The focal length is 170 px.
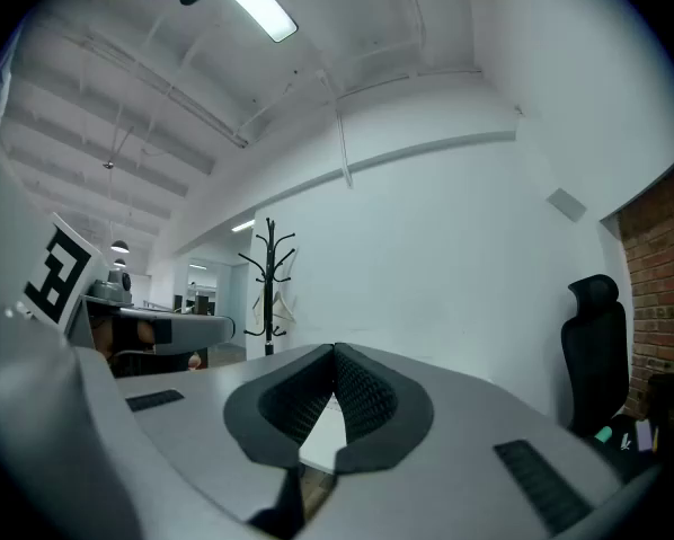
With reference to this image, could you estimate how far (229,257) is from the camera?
2916 mm

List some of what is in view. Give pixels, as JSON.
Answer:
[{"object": "white tabletop", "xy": [324, 437]}]

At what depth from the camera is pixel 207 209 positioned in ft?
7.577

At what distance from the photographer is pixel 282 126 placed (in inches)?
68.81

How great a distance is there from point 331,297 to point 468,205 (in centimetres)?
98.2

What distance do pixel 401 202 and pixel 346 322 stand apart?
0.812 meters

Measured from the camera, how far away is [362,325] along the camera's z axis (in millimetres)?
959

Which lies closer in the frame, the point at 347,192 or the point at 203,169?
the point at 347,192

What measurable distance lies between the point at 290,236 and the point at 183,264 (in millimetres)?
4102

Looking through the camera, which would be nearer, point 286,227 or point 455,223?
point 455,223

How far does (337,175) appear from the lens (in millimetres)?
1227

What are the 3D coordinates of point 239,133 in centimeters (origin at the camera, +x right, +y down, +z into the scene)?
(-142.1, -198.1, 185.2)

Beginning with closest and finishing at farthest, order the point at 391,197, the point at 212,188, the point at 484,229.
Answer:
the point at 484,229 → the point at 391,197 → the point at 212,188

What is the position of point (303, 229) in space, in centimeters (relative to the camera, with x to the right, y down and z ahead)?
(-25.9, -31.6, 129.0)

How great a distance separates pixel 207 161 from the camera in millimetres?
2589

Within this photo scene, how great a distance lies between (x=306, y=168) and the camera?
4.416ft

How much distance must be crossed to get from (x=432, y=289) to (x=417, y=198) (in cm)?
54.0

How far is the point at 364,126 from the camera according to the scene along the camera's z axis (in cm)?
114.9
